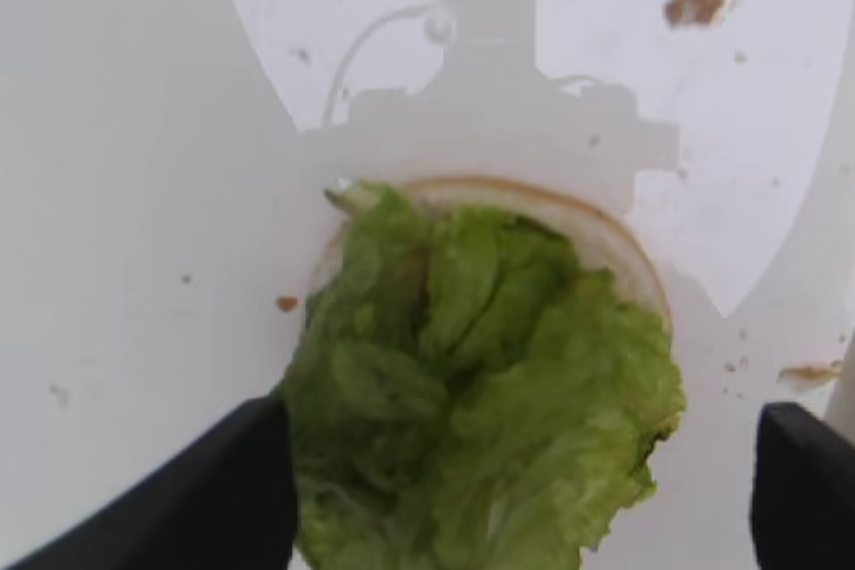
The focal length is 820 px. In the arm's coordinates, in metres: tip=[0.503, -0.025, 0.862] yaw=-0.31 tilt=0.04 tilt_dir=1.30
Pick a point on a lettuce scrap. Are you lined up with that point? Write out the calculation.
Lettuce scrap: at (481, 399)
Spot straight below the gripper: (523, 303)
Gap right in the picture ≈ -0.008 m
Gap up in the picture ≈ -0.013 m
Picture right, in the arm's axes = (cos(yaw), sin(yaw)) = (cos(-0.31), sin(-0.31)) = (0.952, -0.305)
Picture up, in the arm's axes = (-sin(yaw), cos(yaw)) = (0.305, 0.952)
Move = gap right × picture right + gap up × picture up = -0.008 × (0.952, -0.305) + (-0.013) × (0.305, 0.952) = (-0.012, -0.010) m
Target = tip + move = (0.503, -0.025) + (-0.012, -0.010) = (0.491, -0.035) m
Length of the move = √((-0.012)² + (-0.010)²) = 0.016 m
Lined up (within 0.02 m)? 0.016 < 0.02, so yes
